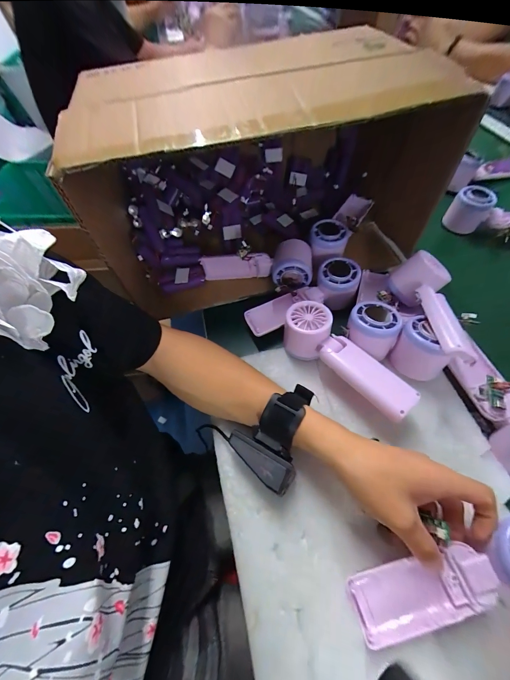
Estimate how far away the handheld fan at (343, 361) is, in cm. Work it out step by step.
Edge pixels: (286, 311), (402, 419)
True size ≈ 18.4 cm
Size in the image = √((402 − 286)² + (419 − 311)²) = 158 px
Focal length ≈ 270 px
Depth = focal length × true size ÷ size in the image = 270 × 18.4 ÷ 158 = 31.4 cm
